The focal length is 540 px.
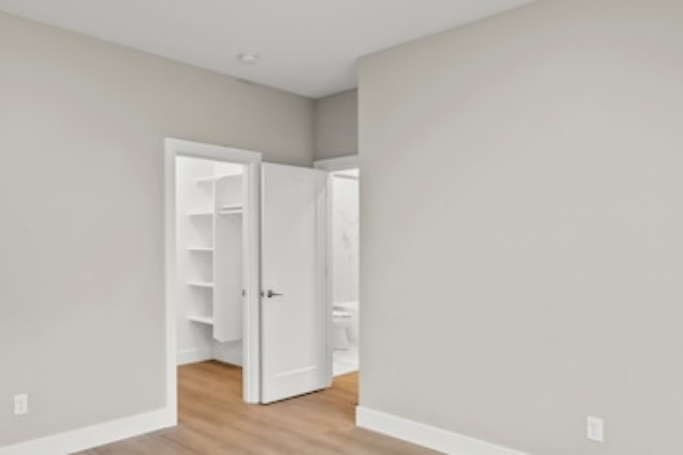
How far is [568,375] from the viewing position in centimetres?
315

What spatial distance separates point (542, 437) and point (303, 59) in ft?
9.72

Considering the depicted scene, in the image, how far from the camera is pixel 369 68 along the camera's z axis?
4.07 metres

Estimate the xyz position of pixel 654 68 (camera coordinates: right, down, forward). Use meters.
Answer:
(1.52, -0.78, 2.94)

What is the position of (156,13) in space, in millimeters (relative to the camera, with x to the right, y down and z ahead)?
(-1117, -1284, 3173)

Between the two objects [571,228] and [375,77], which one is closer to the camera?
[571,228]

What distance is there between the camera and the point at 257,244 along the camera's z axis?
4493 millimetres

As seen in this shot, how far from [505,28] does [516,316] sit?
171 centimetres

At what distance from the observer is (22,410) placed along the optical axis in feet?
10.0

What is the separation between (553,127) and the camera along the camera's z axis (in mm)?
3235

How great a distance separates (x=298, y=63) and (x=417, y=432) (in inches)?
110

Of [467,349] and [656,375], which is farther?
[467,349]

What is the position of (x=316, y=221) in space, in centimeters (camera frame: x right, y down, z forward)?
(-25, -5, 494)

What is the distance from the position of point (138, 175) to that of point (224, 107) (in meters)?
1.00

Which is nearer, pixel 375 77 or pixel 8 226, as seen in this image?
pixel 8 226

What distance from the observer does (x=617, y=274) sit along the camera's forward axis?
3.02m

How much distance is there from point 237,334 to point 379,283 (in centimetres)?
238

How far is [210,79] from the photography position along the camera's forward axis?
422 centimetres

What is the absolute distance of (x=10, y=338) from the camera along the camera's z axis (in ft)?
9.89

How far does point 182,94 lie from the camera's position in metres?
4.01

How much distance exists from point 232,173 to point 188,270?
4.24 feet
